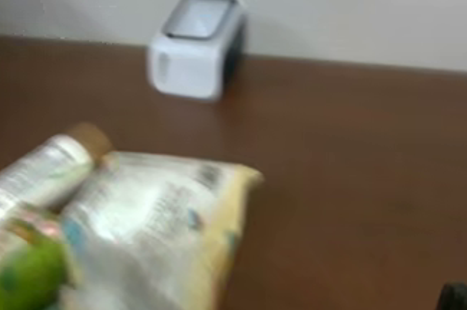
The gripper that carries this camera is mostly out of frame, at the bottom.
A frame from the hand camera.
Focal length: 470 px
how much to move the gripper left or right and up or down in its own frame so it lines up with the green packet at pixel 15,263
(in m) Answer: Left: 0.120 m / down: 0.122 m
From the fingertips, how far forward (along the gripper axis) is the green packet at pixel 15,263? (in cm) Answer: 15.5 cm
